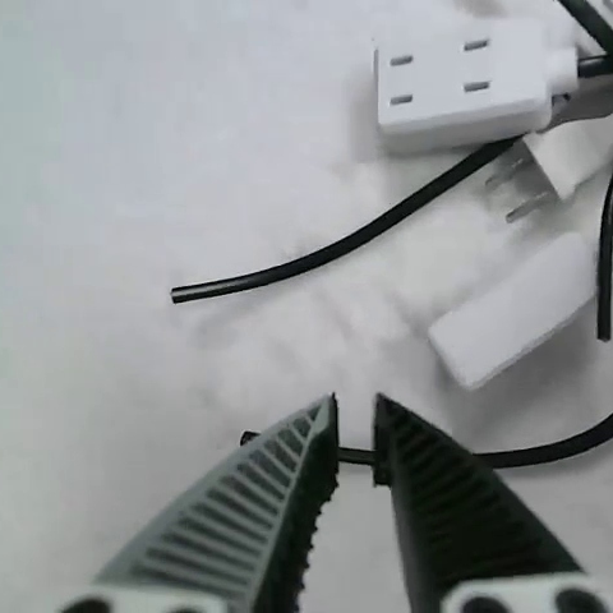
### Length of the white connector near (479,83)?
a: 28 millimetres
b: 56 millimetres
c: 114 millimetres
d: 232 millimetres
b: 56 millimetres

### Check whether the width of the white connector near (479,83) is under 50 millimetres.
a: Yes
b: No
a: Yes

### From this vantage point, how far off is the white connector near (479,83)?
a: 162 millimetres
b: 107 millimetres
a: 162 millimetres

